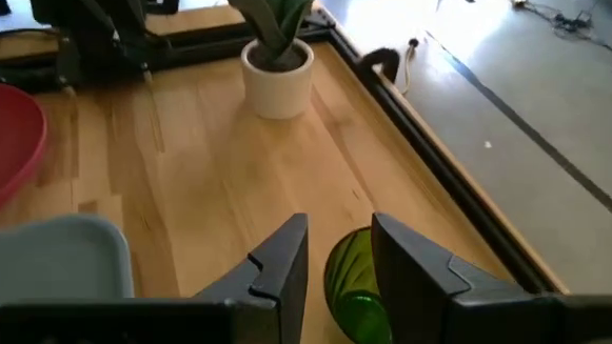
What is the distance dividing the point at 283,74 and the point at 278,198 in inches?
6.10

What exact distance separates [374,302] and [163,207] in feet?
0.809

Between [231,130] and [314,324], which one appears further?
[231,130]

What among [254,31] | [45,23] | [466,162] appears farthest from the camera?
[466,162]

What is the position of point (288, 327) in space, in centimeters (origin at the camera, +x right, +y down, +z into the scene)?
(-0.4, 3.1, 6.9)

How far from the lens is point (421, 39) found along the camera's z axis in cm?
226.8

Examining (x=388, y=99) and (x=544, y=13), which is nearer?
(x=388, y=99)

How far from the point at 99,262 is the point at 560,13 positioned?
336.7cm

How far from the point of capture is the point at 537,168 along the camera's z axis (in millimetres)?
1606

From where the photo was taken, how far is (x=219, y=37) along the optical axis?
58.2 centimetres

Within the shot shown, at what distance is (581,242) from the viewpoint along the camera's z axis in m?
1.362

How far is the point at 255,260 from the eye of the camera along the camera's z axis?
0.237 feet

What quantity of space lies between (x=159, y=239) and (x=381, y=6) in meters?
2.635

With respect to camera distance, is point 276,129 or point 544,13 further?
point 544,13

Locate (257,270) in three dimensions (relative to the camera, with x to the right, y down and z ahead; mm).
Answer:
(-10, 20, 68)

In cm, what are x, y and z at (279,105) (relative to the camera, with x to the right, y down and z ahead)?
(-3.5, -9.0, 46.4)

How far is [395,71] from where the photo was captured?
55.8 centimetres

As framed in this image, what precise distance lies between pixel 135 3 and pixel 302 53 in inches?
8.42

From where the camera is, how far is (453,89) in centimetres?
195.4

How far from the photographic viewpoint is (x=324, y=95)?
0.521 metres

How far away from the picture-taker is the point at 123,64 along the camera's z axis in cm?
49.9

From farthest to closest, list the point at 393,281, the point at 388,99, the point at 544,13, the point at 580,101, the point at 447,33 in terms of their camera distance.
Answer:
the point at 544,13, the point at 447,33, the point at 580,101, the point at 388,99, the point at 393,281

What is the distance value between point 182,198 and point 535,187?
1644 mm
